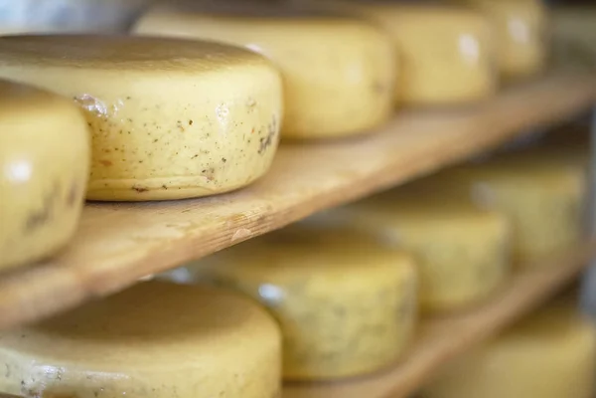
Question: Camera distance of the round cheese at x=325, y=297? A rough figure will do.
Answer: That's 171 cm.

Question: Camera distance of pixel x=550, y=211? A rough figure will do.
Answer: That's 221 cm.

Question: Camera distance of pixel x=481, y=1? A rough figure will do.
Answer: That's 215 cm.

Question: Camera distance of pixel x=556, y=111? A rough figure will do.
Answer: That's 210 cm.

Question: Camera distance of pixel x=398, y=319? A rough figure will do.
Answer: That's 177 cm.

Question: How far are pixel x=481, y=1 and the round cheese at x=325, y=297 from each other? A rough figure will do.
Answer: Just about 64 cm.

